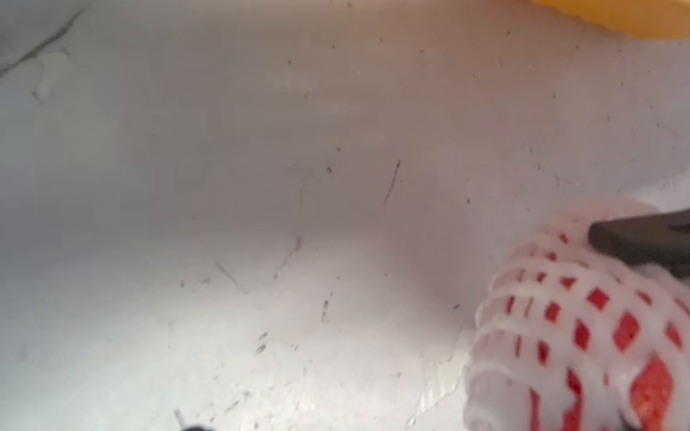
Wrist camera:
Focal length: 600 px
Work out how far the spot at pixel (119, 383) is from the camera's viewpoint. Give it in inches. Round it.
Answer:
around 6 in
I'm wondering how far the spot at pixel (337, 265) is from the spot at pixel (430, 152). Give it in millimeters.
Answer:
around 46 mm
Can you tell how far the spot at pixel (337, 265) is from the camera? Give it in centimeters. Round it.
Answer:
around 18 cm
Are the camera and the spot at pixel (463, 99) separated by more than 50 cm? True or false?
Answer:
false
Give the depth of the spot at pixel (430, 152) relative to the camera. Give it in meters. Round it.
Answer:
around 0.19 m
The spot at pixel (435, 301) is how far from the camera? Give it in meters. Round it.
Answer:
around 0.20 m
